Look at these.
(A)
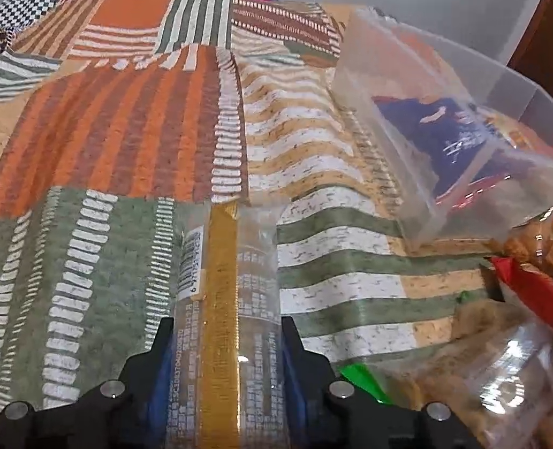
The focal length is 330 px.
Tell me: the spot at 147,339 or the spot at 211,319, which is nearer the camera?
the spot at 211,319
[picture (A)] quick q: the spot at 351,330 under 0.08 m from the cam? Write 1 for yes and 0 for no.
0
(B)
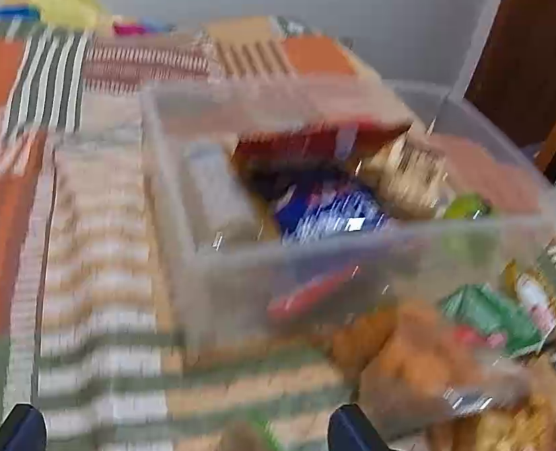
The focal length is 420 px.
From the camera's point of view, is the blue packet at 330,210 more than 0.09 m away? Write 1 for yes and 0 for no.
1
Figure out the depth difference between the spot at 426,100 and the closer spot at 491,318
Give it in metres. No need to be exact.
roughly 0.13 m
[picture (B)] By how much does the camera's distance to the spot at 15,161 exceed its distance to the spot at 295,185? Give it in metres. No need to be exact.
roughly 0.10 m
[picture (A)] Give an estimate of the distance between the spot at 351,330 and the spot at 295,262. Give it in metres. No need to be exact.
roughly 0.05 m
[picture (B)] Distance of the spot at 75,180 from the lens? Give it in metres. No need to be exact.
roughly 0.27 m
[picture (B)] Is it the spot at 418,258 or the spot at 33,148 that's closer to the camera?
the spot at 418,258
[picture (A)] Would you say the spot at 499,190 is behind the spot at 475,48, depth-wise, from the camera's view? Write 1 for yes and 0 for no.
0
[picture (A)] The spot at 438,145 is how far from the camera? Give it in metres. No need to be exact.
roughly 0.14 m
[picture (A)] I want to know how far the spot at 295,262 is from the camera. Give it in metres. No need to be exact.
roughly 0.16 m
